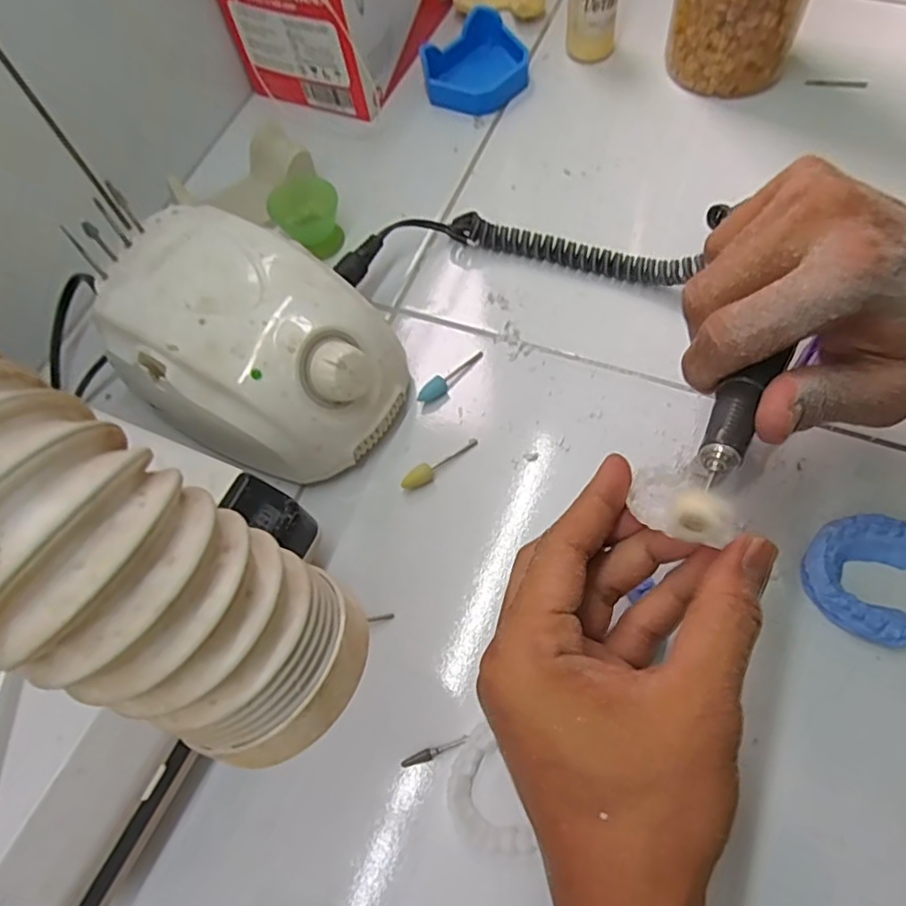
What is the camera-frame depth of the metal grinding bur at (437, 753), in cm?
27.6
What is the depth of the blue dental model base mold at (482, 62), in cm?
43.4
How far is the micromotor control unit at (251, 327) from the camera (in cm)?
31.6
